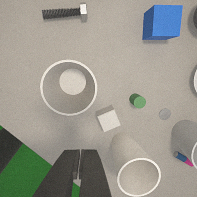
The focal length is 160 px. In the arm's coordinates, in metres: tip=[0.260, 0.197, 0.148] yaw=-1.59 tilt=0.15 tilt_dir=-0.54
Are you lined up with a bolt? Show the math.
Bolt: at (66, 12)
Going straight down, the gripper lands at: (82, 91)
Gap right in the picture ≈ -0.023 m
Gap up in the picture ≈ 0.139 m
Picture right, in the arm's axes = (cos(yaw), sin(yaw)) = (cos(-1.59), sin(-1.59)) = (-0.019, -1.000)
Picture up, in the arm's axes = (-sin(yaw), cos(yaw)) = (1.000, -0.019)
Move = gap right · picture right + gap up · picture up = -0.023 · (-0.019, -1.000) + 0.139 · (1.000, -0.019) = (0.139, 0.020) m
Target = tip + move = (0.260, 0.197) + (0.139, 0.020) = (0.399, 0.217) m
Distance to move = √(0.139² + 0.020²) = 0.140 m
Lined up (within 0.02 m)? 0.140 ≥ 0.02, so no
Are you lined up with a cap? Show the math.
Cap: at (137, 100)
Going straight down, the gripper lands at: (82, 91)
Gap right in the picture ≈ 0.104 m
Gap up in the picture ≈ -0.017 m
Picture right, in the arm's axes = (cos(yaw), sin(yaw)) = (cos(-1.59), sin(-1.59)) = (-0.019, -1.000)
Picture up, in the arm's axes = (-sin(yaw), cos(yaw)) = (1.000, -0.019)
Move = gap right · picture right + gap up · picture up = 0.104 · (-0.019, -1.000) + (-0.017) · (1.000, -0.019) = (-0.019, -0.104) m
Target = tip + move = (0.260, 0.197) + (-0.019, -0.104) = (0.241, 0.093) m
Distance to move = √((-0.019)² + (-0.104)²) = 0.106 m
Lined up (within 0.02 m)? 0.106 ≥ 0.02, so no
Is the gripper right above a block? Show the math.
Block: at (108, 118)
Going straight down, the gripper lands at: (82, 91)
Gap right in the picture ≈ 0.048 m
Gap up in the picture ≈ -0.049 m
Picture right, in the arm's axes = (cos(yaw), sin(yaw)) = (cos(-1.59), sin(-1.59)) = (-0.019, -1.000)
Picture up, in the arm's axes = (-sin(yaw), cos(yaw)) = (1.000, -0.019)
Move = gap right · picture right + gap up · picture up = 0.048 · (-0.019, -1.000) + (-0.049) · (1.000, -0.019) = (-0.050, -0.047) m
Target = tip + move = (0.260, 0.197) + (-0.050, -0.047) = (0.210, 0.150) m
Distance to move = √((-0.050)² + (-0.047)²) = 0.069 m
Lined up (within 0.02 m)? 0.069 ≥ 0.02, so no
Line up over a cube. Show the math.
Cube: at (162, 22)
Going straight down, the gripper lands at: (82, 91)
Gap right in the picture ≈ 0.134 m
Gap up in the picture ≈ 0.118 m
Picture right, in the arm's axes = (cos(yaw), sin(yaw)) = (cos(-1.59), sin(-1.59)) = (-0.019, -1.000)
Picture up, in the arm's axes = (-sin(yaw), cos(yaw)) = (1.000, -0.019)
Move = gap right · picture right + gap up · picture up = 0.134 · (-0.019, -1.000) + 0.118 · (1.000, -0.019) = (0.115, -0.136) m
Target = tip + move = (0.260, 0.197) + (0.115, -0.136) = (0.375, 0.061) m
Distance to move = √(0.115² + (-0.136)²) = 0.178 m
Lined up before the move (within 0.02 m)? 0.178 ≥ 0.02, so no
